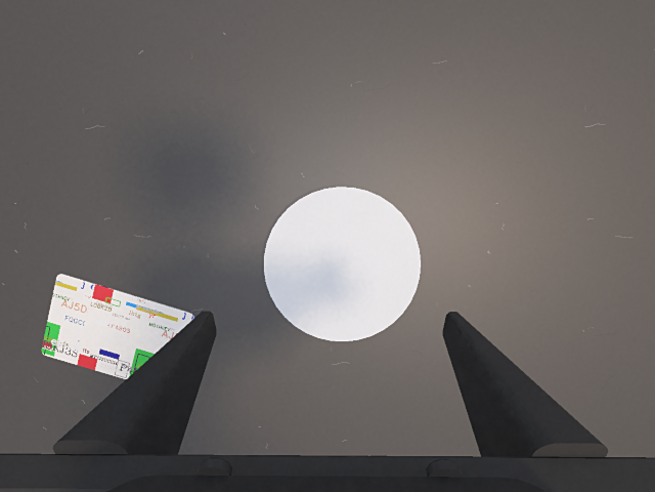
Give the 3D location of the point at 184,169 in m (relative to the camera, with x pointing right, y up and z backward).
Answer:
(-0.083, 0.044, -0.194)

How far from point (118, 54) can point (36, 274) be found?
13.8cm

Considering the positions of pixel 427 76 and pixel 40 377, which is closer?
pixel 427 76

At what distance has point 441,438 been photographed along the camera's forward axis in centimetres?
21.3

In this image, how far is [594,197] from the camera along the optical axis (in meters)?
0.192

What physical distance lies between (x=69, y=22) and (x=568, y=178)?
0.293 m

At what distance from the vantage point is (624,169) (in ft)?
0.624

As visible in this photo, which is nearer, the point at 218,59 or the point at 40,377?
the point at 218,59

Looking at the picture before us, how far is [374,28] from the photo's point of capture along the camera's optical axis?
0.600 feet

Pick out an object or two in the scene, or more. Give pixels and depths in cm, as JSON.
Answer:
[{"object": "card", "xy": [106, 327], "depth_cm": 20.6}, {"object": "coaster", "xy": [342, 263], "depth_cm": 19.6}]

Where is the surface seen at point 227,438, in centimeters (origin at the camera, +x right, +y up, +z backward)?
(-6.4, -12.3, -21.5)

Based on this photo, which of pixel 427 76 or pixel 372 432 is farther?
pixel 372 432

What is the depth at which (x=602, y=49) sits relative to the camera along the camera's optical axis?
0.182 meters

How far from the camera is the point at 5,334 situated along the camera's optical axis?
0.209 metres

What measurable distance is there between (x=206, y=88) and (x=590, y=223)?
233mm

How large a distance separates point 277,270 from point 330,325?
0.149ft

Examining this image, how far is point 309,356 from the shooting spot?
0.207 metres

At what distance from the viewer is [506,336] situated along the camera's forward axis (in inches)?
8.02
